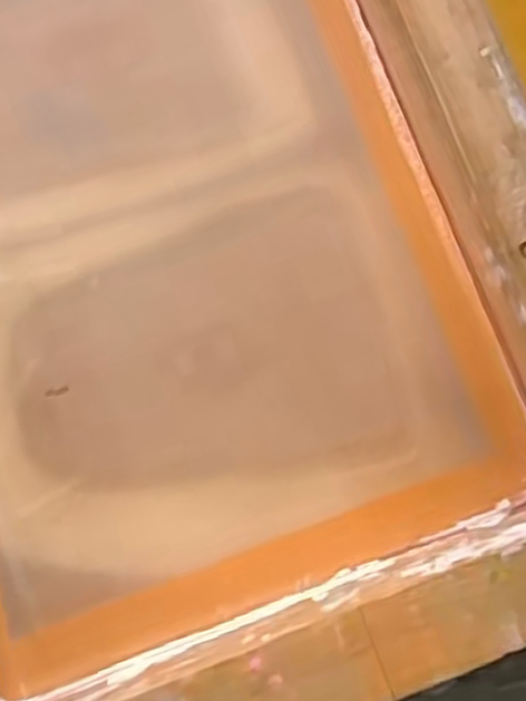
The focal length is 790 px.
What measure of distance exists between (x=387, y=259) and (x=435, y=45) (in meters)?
0.08

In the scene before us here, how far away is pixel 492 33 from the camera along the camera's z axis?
27.7 cm

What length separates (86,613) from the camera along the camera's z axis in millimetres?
286

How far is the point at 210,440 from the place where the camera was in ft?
0.96

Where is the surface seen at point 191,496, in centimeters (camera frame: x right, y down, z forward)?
(-2.7, 5.0, 29.2)

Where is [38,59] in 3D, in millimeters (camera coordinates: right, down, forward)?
(-87, -113, 285)

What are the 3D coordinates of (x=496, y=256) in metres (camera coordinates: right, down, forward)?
(0.077, -0.034, 0.279)

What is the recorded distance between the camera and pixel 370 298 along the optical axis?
0.30 meters

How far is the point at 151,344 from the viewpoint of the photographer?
11.44 inches

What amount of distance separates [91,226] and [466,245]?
0.14m

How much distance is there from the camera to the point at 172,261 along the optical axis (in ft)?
0.96

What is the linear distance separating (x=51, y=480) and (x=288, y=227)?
12.6cm

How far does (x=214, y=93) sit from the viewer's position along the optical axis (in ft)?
0.98

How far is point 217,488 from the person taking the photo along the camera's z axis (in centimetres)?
29.3

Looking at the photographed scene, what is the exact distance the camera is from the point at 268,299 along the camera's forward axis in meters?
0.29

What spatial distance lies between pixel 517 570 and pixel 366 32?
0.637ft
